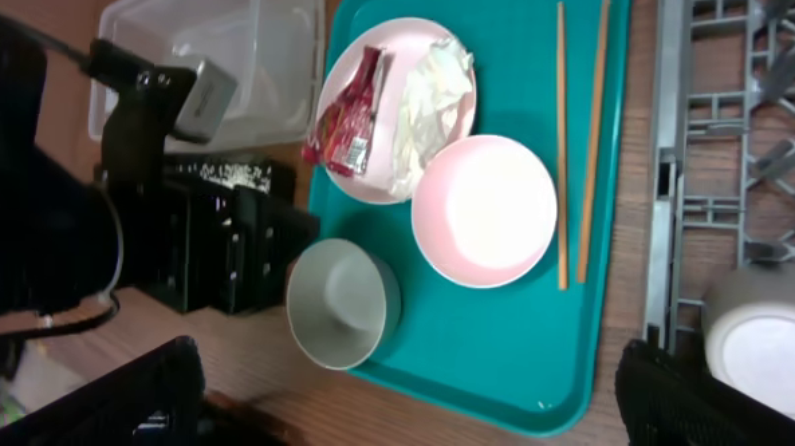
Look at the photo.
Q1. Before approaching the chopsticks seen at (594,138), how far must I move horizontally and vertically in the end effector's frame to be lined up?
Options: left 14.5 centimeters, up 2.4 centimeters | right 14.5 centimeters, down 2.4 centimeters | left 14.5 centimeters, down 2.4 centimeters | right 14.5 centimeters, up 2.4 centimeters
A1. right 14.5 centimeters, down 2.4 centimeters

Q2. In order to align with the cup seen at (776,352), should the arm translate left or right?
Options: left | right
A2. right

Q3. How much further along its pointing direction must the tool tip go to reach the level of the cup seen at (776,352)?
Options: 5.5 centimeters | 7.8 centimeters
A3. 7.8 centimeters

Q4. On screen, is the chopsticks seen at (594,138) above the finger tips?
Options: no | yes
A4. yes

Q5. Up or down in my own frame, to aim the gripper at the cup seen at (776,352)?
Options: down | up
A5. down

